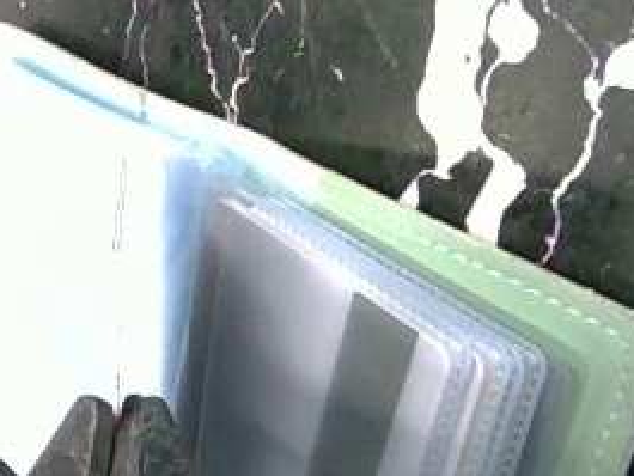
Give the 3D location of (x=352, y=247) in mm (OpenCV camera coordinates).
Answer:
(5, 2, 164)

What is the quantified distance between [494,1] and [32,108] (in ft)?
0.339

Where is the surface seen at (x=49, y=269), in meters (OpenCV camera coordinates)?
(-0.057, 0.007, 0.215)

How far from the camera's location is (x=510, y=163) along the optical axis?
0.148 metres

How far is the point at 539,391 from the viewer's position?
145mm

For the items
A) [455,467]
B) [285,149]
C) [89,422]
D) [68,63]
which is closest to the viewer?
[89,422]

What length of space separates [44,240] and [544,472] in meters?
0.116

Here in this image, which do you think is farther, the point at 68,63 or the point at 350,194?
the point at 68,63

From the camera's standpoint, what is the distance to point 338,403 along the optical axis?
16.1 centimetres

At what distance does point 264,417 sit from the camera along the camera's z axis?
0.175 meters

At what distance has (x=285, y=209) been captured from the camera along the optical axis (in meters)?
0.173

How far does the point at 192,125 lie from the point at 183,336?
0.038 metres

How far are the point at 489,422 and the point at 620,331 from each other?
2.1 cm

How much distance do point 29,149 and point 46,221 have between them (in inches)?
0.61

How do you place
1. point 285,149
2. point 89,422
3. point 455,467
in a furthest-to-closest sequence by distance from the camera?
point 285,149, point 455,467, point 89,422

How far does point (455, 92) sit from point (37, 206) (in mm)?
101

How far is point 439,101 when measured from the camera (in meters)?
0.154

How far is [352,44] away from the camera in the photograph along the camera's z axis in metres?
0.164

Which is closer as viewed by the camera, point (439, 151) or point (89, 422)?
point (89, 422)

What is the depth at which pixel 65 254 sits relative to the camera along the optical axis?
0.690 feet

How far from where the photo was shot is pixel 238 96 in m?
0.182

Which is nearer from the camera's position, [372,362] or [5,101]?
[372,362]

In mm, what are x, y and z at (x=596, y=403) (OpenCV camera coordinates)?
(36, 22, 139)
